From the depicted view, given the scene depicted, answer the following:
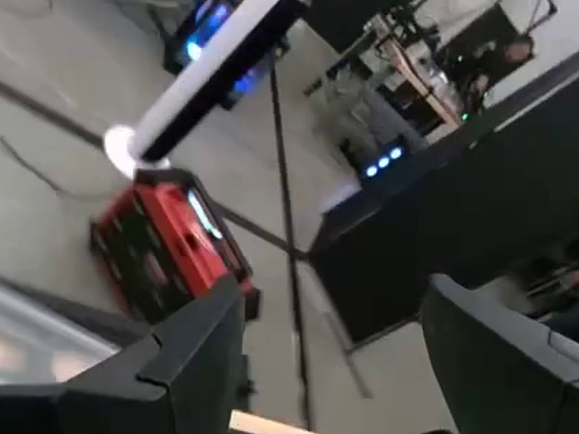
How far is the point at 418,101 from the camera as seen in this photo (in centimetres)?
335.8

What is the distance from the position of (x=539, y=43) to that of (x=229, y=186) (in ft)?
9.32

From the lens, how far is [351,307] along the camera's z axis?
2120mm

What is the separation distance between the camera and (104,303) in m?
1.41

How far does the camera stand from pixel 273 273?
2.05 meters

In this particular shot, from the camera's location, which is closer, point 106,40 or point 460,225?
point 460,225

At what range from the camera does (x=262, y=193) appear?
238.9cm

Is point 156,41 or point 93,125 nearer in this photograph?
point 93,125

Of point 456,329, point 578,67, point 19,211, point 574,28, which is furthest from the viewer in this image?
point 574,28

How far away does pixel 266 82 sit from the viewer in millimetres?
3333

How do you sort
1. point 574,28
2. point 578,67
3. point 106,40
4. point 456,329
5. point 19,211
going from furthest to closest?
point 574,28, point 106,40, point 578,67, point 19,211, point 456,329

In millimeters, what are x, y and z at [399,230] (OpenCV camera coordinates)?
(490, 62, 1983)

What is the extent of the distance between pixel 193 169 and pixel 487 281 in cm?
136.9

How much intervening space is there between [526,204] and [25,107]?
6.281 feet

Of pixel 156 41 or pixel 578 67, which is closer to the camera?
pixel 578 67

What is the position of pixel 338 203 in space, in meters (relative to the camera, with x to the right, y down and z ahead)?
(0.303, -0.083, 2.738)

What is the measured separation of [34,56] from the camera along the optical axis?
5.923ft

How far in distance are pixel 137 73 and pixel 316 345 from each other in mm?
1623

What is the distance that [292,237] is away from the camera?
2.35m

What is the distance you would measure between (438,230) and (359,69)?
2144 mm

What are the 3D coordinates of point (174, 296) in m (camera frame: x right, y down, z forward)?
(-0.329, 0.227, 1.263)

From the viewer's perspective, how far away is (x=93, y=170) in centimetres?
168.6

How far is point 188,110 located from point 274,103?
1.64m
